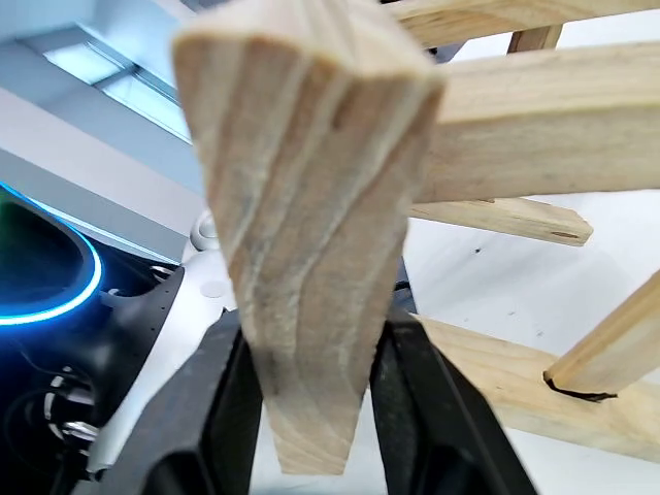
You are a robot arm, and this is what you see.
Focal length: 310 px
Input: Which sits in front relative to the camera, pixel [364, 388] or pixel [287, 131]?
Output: pixel [287, 131]
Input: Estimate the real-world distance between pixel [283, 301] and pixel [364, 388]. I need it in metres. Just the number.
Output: 0.033
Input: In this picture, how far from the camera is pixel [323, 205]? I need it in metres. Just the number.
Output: 0.054
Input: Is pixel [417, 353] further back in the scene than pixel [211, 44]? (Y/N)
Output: Y
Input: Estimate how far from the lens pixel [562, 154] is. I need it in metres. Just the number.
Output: 0.062
